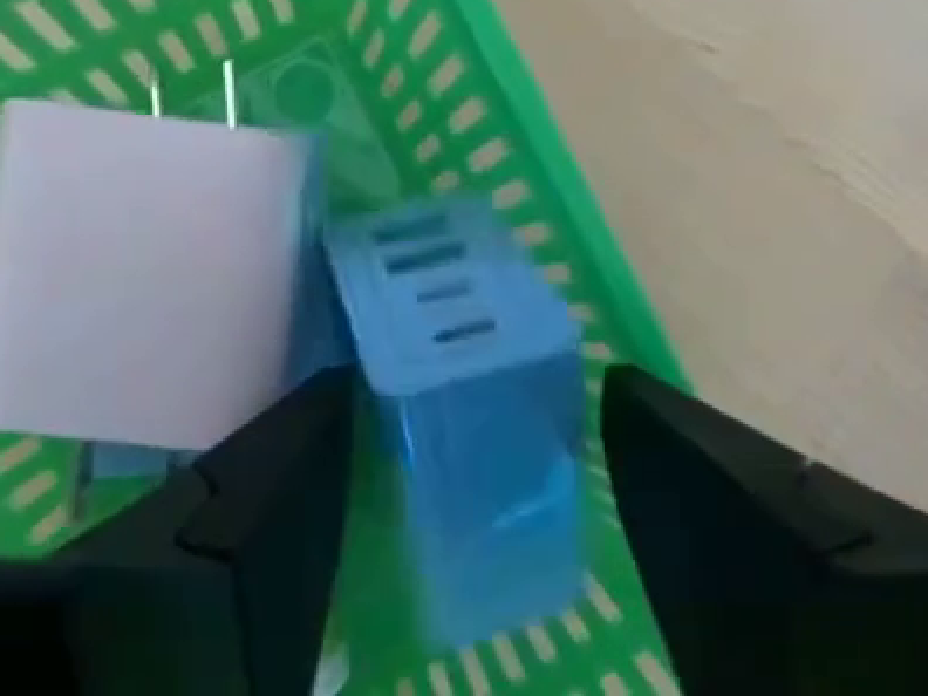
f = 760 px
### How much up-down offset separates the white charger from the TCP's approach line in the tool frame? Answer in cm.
1.7 cm up

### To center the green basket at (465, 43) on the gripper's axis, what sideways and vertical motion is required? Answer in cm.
0.3 cm left, then 4.8 cm up

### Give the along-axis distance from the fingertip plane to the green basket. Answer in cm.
approximately 1.6 cm

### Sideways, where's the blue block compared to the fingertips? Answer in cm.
0.5 cm left

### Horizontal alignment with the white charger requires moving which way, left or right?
left

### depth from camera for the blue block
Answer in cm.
approximately 9.3 cm

